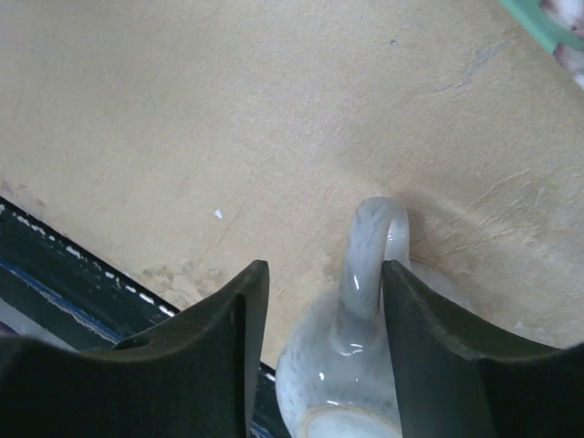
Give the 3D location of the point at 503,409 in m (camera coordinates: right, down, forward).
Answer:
(0.028, 0.025, 0.049)

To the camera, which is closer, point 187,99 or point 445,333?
point 445,333

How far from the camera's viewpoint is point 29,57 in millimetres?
261

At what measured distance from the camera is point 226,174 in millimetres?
232

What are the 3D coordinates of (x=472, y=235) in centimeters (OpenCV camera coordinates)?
(8.7, 0.8, 18.3)

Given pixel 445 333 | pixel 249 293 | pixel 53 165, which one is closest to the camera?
pixel 445 333

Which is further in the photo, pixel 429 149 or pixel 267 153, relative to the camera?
pixel 267 153

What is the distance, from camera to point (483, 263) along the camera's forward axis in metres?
0.186

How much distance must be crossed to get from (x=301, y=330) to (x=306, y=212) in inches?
3.09

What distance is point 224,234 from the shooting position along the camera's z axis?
0.252 metres

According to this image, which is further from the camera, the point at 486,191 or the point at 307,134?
the point at 307,134

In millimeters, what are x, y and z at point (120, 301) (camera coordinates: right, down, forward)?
(-133, 65, 322)

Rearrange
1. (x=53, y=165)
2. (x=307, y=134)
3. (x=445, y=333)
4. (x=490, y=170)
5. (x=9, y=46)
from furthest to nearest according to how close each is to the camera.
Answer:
(x=53, y=165) > (x=9, y=46) > (x=307, y=134) > (x=490, y=170) > (x=445, y=333)

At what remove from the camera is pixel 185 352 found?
0.217ft

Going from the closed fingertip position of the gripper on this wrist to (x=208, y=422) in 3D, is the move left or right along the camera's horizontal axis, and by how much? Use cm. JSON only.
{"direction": "left", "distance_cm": 2.8}

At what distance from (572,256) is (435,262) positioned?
0.201ft

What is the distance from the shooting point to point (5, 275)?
37.3cm

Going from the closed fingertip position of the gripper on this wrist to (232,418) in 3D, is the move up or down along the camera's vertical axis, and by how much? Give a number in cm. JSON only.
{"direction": "down", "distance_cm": 2.8}

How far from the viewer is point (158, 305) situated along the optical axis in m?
0.306

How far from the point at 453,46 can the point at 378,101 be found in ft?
0.125

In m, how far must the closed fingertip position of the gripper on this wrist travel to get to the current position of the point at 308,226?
0.074

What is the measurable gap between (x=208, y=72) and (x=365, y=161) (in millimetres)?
93

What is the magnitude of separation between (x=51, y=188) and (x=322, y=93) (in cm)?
22.7

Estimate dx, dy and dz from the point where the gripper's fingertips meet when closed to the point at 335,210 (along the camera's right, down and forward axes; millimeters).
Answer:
(11, -22, 61)

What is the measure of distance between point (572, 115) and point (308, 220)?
0.132 meters

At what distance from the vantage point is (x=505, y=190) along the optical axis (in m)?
0.168

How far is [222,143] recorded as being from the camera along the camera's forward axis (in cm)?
22.4
